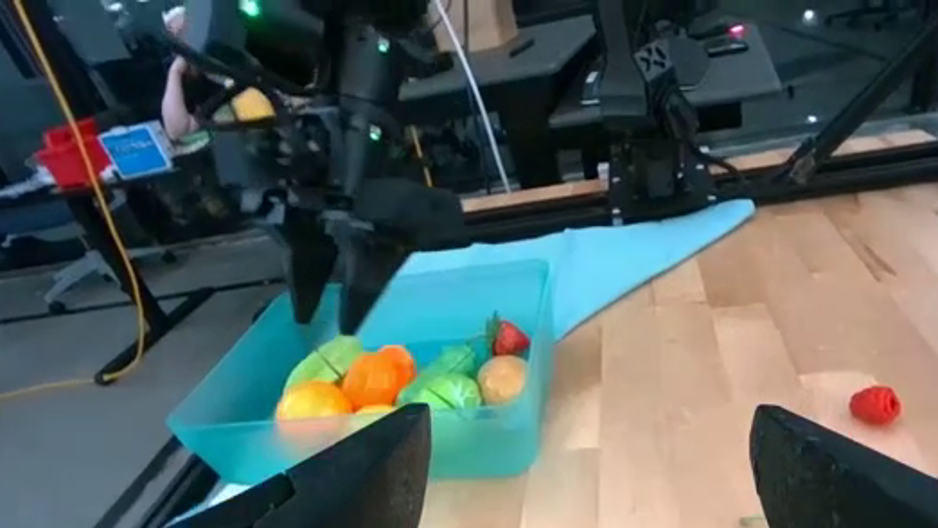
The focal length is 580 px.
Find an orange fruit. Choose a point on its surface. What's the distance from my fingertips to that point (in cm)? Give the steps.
Where the fingertips would meet: at (594, 430), depth ≈ 11.0 cm
Orange fruit: at (374, 385), depth ≈ 43.6 cm
Forward = object depth - fingertip depth = 43.6 - 11.0 = 32.6 cm
Right of the fingertips ≈ -13.5 cm
Down from the fingertips ≈ 2.3 cm
Straight-line distance = sqrt(forward^2 + right^2 + down^2) = sqrt(32.6^2 + (-13.5)^2 + 2.3^2) = 35.4 cm
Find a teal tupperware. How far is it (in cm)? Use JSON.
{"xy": [430, 315], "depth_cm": 52.6}
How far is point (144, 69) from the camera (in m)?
3.33
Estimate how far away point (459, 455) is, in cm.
37.1
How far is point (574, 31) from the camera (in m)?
1.15
